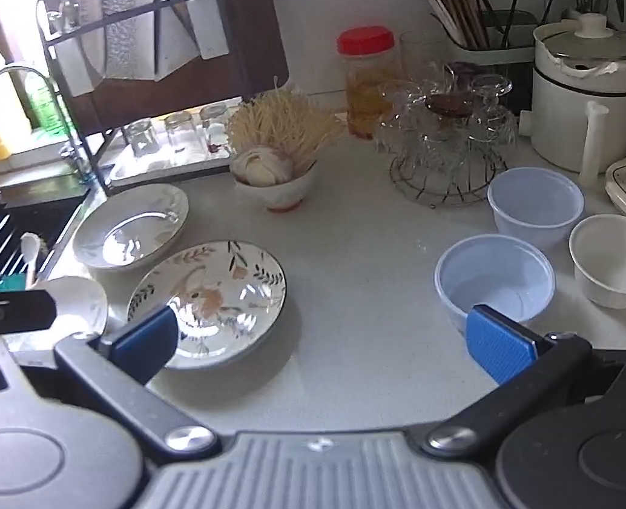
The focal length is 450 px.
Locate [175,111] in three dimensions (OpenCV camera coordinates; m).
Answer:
(-0.230, -0.233, 0.696)

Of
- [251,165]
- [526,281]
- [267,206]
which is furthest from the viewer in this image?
[267,206]

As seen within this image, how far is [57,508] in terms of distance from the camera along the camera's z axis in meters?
0.041

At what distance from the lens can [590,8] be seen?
0.540 metres

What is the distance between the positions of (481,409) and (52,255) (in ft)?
2.304

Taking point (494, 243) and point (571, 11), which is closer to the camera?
point (494, 243)

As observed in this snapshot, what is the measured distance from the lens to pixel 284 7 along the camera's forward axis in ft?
2.158

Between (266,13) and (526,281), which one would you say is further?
(266,13)

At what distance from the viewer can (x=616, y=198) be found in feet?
1.519

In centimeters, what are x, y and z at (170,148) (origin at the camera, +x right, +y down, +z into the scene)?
(-25.1, -18.1, 74.4)

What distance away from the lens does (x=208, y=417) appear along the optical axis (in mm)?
395

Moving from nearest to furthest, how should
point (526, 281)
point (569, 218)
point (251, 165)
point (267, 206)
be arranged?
point (526, 281) → point (569, 218) → point (251, 165) → point (267, 206)

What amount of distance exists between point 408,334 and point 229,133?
0.370 metres

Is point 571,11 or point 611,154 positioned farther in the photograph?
point 571,11

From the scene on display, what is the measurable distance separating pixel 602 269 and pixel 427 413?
0.855 ft

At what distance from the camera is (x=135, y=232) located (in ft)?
2.048

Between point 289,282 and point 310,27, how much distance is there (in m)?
0.442

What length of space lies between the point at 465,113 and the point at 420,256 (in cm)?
17.1

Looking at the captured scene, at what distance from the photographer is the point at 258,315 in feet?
1.541

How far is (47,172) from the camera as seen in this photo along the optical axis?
84.4 centimetres

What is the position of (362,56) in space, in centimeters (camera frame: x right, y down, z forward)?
(7.5, -29.8, 63.0)

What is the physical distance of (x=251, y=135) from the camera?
580 mm

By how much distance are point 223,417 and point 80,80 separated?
52.7 cm
